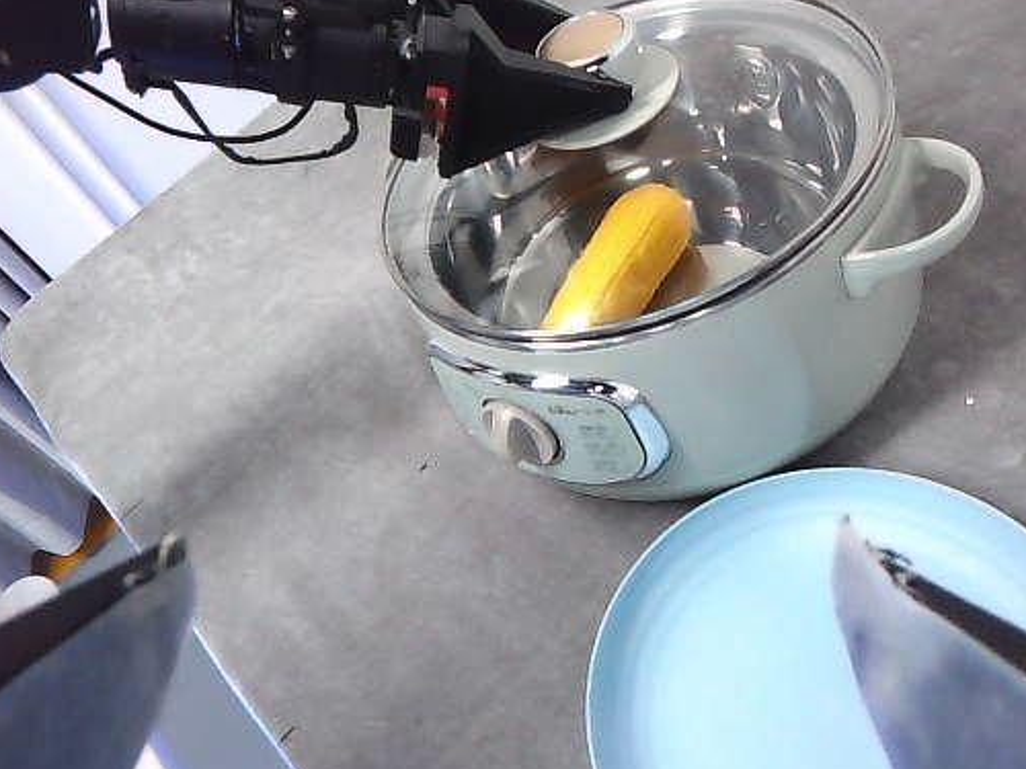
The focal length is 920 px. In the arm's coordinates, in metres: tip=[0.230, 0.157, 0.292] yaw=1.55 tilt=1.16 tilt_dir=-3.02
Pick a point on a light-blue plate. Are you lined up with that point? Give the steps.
Light-blue plate: pixel (739, 761)
Where the gripper would land, going straight down: below the picture
Offset right in the picture ≈ 0.008 m
Offset up in the picture ≈ 0.075 m
Picture right, in the arm's axes = (cos(yaw), sin(yaw)) = (cos(1.55), sin(1.55)) = (0.021, 1.000)
Picture up, in the arm's axes = (-sin(yaw), cos(yaw)) = (-1.000, 0.021)
Move = offset right * picture right + offset up * picture up = 0.008 * (0.021, 1.000) + 0.075 * (-1.000, 0.021) = (-0.075, 0.010) m
Target = tip + move = (0.230, 0.157) + (-0.075, 0.010) = (0.155, 0.167) m
Distance to move = sqrt((-0.075)^2 + 0.010^2) = 0.076 m
Lined up (within 0.02 m)? 0.076 >= 0.02, so no
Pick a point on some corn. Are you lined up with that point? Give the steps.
Corn: pixel (643, 232)
Where the gripper would land, going straight down: below the picture
Offset right in the picture ≈ 0.009 m
Offset up in the picture ≈ 0.303 m
Picture right, in the arm's axes = (cos(yaw), sin(yaw)) = (cos(1.55), sin(1.55)) = (0.021, 1.000)
Picture up, in the arm's axes = (-sin(yaw), cos(yaw)) = (-1.000, 0.021)
Move = offset right * picture right + offset up * picture up = 0.009 * (0.021, 1.000) + 0.303 * (-1.000, 0.021) = (-0.303, 0.015) m
Target = tip + move = (0.230, 0.157) + (-0.303, 0.015) = (-0.073, 0.172) m
Distance to move = sqrt((-0.303)^2 + 0.015^2) = 0.303 m
Lined up (within 0.02 m)? 0.303 >= 0.02, so no
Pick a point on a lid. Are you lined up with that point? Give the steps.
Lid: pixel (772, 132)
Where the gripper would land, going straight down: below the picture
Offset right in the picture ≈ 0.081 m
Offset up in the picture ≈ 0.348 m
Picture right, in the arm's axes = (cos(yaw), sin(yaw)) = (cos(1.55), sin(1.55)) = (0.021, 1.000)
Picture up, in the arm's axes = (-sin(yaw), cos(yaw)) = (-1.000, 0.021)
Move = offset right * picture right + offset up * picture up = 0.081 * (0.021, 1.000) + 0.348 * (-1.000, 0.021) = (-0.346, 0.088) m
Target = tip + move = (0.230, 0.157) + (-0.346, 0.088) = (-0.116, 0.245) m
Distance to move = sqrt((-0.346)^2 + 0.088^2) = 0.357 m
Lined up (within 0.02 m)? 0.357 >= 0.02, so no
